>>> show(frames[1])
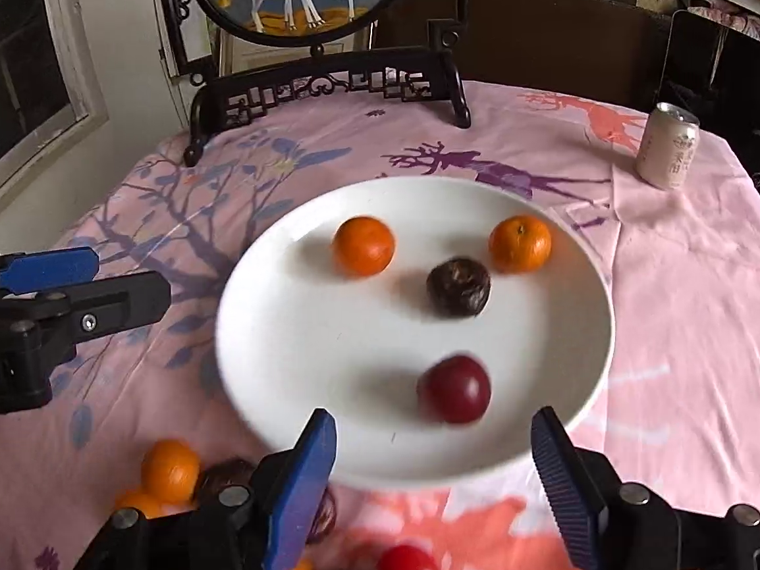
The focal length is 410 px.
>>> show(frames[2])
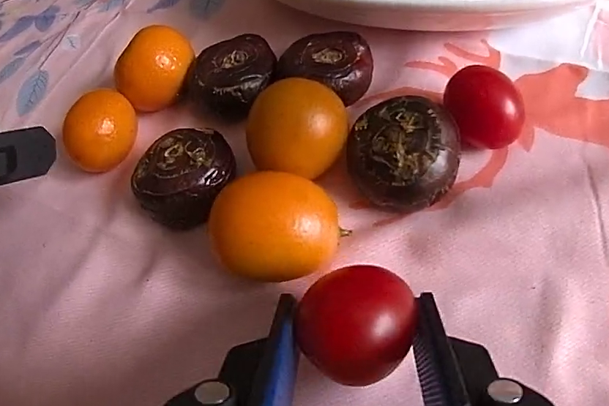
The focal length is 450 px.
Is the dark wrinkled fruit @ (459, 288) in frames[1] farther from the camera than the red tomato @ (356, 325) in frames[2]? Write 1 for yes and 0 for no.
1
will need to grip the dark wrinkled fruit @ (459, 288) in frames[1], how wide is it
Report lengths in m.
0.042 m
